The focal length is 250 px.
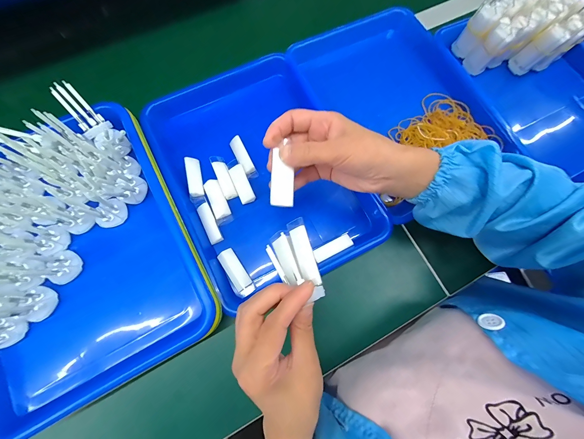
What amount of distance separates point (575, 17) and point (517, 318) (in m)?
0.49

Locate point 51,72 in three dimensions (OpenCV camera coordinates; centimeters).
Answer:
(-56.6, -34.7, 57.8)

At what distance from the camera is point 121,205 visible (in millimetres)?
308

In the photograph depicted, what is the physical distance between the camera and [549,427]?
157 mm

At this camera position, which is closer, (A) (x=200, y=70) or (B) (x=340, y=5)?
(A) (x=200, y=70)

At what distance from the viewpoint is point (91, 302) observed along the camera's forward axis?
11.95 inches

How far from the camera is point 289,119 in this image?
240 mm

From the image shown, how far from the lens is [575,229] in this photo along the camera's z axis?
226 millimetres

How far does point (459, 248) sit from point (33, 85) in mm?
941

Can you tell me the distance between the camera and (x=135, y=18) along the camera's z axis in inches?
23.81

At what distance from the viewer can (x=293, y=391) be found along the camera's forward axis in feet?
0.61

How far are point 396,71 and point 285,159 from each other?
0.38 m

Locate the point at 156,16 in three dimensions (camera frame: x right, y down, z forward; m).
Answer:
(-0.346, -0.516, 0.625)

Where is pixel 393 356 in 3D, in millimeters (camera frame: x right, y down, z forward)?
(103, 138, 248)

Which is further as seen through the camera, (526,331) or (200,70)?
(200,70)

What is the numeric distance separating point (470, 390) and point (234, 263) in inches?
10.28

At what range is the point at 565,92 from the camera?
1.511 feet

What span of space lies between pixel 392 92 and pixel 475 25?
145 millimetres

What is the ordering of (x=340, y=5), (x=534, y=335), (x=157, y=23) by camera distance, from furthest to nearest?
1. (x=340, y=5)
2. (x=157, y=23)
3. (x=534, y=335)

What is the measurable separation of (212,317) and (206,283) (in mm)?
37

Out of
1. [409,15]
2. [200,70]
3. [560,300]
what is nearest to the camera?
[560,300]

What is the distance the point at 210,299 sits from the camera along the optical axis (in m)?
0.27

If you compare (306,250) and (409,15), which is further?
(409,15)
